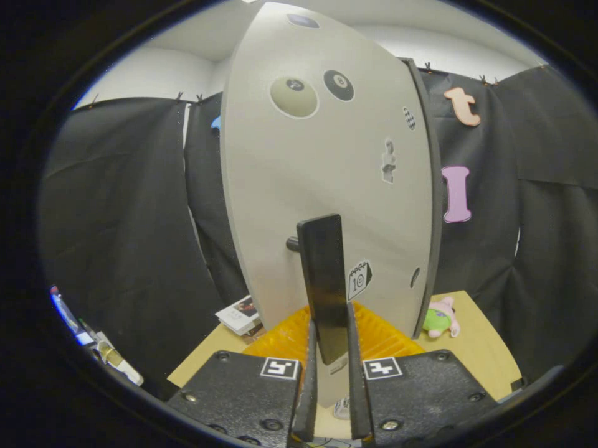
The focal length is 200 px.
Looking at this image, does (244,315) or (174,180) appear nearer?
(244,315)

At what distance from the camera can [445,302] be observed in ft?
1.99

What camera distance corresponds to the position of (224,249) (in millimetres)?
1012

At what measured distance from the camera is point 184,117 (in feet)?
2.85

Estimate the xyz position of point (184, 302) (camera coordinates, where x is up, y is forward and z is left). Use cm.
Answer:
(-47.8, 89.0, 65.3)

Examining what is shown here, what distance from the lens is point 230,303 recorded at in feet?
3.64

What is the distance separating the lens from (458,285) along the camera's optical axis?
2.586 feet

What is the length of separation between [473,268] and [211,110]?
177.4cm

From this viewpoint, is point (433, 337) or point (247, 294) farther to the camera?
point (247, 294)

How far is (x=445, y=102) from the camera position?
596 millimetres

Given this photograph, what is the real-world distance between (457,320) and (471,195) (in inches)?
26.18

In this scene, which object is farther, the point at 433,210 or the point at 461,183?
the point at 461,183

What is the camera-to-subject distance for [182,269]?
3.001ft

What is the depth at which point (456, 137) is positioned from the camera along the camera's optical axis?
63.4cm

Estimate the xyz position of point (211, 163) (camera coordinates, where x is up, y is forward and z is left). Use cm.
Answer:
(36.1, 94.2, 47.3)

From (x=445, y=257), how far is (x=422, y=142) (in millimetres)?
810

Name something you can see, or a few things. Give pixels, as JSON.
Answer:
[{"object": "light tabletop", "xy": [477, 348]}, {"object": "orange tray", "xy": [379, 339]}, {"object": "pale grey cabinet door", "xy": [325, 180]}]

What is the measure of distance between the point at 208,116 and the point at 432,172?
114.5cm
